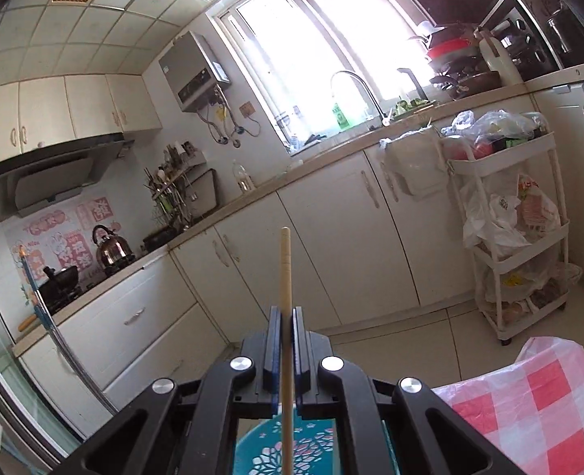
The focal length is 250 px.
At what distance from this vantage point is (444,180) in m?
0.636

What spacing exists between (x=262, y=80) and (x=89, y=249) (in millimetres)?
1615

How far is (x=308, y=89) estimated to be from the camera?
134.6cm

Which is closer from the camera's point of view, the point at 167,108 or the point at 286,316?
the point at 286,316

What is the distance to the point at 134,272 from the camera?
1.064 m

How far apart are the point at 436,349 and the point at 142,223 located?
6.734 ft

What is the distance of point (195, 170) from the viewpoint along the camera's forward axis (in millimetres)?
1664

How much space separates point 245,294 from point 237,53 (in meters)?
1.567

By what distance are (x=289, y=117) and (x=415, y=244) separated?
108.2 centimetres

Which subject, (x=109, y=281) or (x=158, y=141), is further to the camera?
(x=158, y=141)

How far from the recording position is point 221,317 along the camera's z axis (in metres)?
1.368

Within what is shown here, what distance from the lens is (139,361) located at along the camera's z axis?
0.903 meters

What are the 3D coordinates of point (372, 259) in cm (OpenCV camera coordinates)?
(31.2, 8.2, 94.0)

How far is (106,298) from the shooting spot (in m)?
0.884

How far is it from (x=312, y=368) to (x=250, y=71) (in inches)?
69.93

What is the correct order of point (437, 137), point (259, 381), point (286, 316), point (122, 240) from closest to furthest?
point (259, 381) → point (286, 316) → point (437, 137) → point (122, 240)

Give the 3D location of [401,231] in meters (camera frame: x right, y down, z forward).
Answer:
(0.400, -0.026, 0.857)

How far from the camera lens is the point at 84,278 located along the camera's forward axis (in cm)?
119.7

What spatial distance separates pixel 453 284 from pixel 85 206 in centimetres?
221.9

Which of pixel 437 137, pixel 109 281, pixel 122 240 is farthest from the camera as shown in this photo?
pixel 122 240

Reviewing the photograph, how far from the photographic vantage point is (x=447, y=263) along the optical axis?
0.822m

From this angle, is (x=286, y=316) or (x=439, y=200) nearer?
(x=286, y=316)

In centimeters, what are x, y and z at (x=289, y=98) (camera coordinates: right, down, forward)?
(-0.9, -87.4, 140.2)
